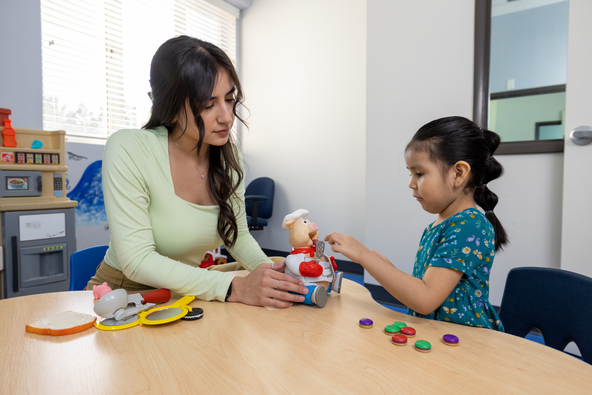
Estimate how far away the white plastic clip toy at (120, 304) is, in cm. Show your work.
Endpoints: (93, 309), (154, 304)
Actual span ≈ 12.0 cm
Span in the image = √((154 − 93)² + (309 − 304)²) = 61 px
Focal length ≈ 350 px
Distance = focal length × actual span / span in the image = 350 × 12.0 / 61 = 68.9 cm
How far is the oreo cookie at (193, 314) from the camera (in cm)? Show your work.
Endpoints: (181, 318), (202, 316)
Actual span ≈ 4.4 cm
Span in the image = √((202 − 181)² + (318 − 316)²) = 21 px
Distance = focal length × actual span / span in the image = 350 × 4.4 / 21 = 73.3 cm
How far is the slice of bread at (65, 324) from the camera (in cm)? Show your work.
Endpoints: (25, 329), (96, 318)
Actual span ≈ 13.6 cm
Span in the image = √((96 − 25)² + (329 − 318)²) = 72 px
Distance = focal length × actual span / span in the image = 350 × 13.6 / 72 = 66.1 cm
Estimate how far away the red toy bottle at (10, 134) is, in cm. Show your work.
Endpoints: (7, 118), (10, 147)
Actual span ≈ 15.9 cm
Span in the image = √((10 − 7)² + (147 − 118)²) = 29 px
Distance = focal length × actual span / span in the image = 350 × 15.9 / 29 = 191.9 cm
